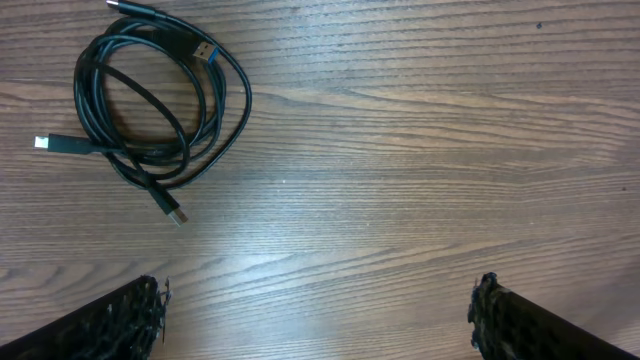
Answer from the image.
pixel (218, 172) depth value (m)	0.287
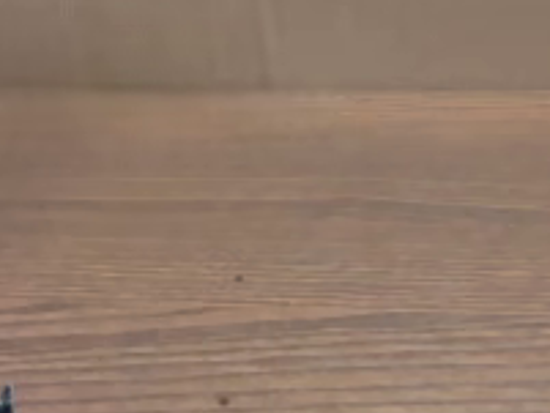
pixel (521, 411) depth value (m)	0.348
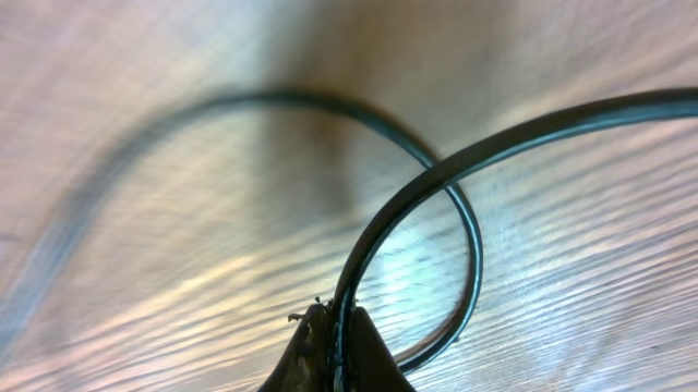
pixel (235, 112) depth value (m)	0.117
